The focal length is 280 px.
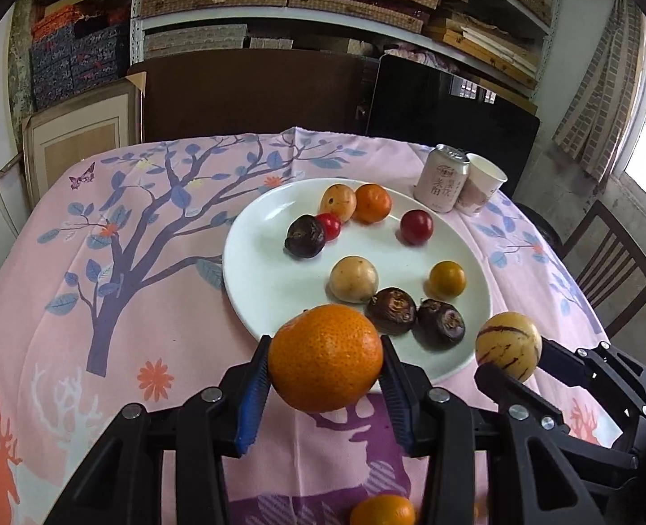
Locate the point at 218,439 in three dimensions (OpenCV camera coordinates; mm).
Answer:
(-29, 48, 60)

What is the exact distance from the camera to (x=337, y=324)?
9.5 centimetres

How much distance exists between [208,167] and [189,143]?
0.332 feet

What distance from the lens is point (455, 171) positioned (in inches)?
13.11

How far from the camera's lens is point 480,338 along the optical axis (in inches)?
4.97

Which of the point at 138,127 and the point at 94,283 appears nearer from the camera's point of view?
the point at 94,283

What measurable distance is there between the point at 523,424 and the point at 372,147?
517 mm

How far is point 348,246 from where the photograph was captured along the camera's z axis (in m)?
0.29

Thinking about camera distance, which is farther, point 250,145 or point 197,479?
point 250,145

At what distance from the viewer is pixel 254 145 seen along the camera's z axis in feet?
1.37

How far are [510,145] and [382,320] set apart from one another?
1412 millimetres

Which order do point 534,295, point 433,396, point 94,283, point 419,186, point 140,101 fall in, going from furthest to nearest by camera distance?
point 140,101 → point 419,186 → point 534,295 → point 94,283 → point 433,396

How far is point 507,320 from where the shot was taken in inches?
4.63

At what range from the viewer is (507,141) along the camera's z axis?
3.480 feet

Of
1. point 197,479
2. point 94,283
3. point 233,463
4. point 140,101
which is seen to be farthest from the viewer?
point 140,101

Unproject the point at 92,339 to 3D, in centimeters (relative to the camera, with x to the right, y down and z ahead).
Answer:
(-20.2, 6.4, 17.1)

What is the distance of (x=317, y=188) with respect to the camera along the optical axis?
0.32 metres

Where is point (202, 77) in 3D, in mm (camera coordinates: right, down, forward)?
(-430, -670, 758)

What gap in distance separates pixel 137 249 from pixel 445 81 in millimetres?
1144

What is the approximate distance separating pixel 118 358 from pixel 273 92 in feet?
3.26

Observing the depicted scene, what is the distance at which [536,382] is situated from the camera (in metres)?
0.20

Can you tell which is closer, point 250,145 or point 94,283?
point 94,283

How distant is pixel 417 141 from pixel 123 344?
1.16 meters
